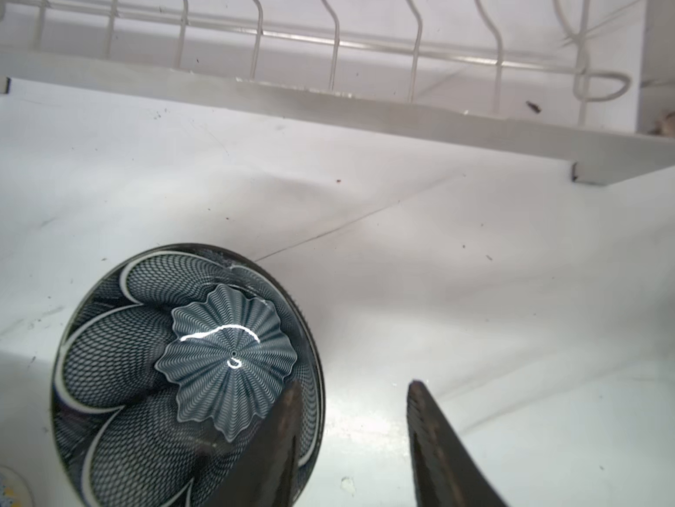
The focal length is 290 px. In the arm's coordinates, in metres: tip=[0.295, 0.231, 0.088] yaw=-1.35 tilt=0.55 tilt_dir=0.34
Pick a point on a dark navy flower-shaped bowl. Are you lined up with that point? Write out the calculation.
Dark navy flower-shaped bowl: pixel (186, 344)
Where the gripper would land: (357, 334)
Offset right in the image ≈ -0.096 m
Offset up in the image ≈ -0.004 m
Image right, in the arm's axes = (cos(yaw), sin(yaw)) = (cos(-1.35), sin(-1.35)) = (0.219, -0.976)
Image up, in the arm's axes = (-sin(yaw), cos(yaw)) = (0.976, 0.219)
Move = offset right · image right + offset up · image up = -0.096 · (0.219, -0.976) + (-0.004) · (0.976, 0.219) = (-0.025, 0.093) m
Target = tip + move = (0.295, 0.231) + (-0.025, 0.093) = (0.270, 0.324) m
Distance to move = √((-0.025)² + 0.093²) = 0.096 m
Lined up (within 0.02 m)? 0.096 ≥ 0.02, so no
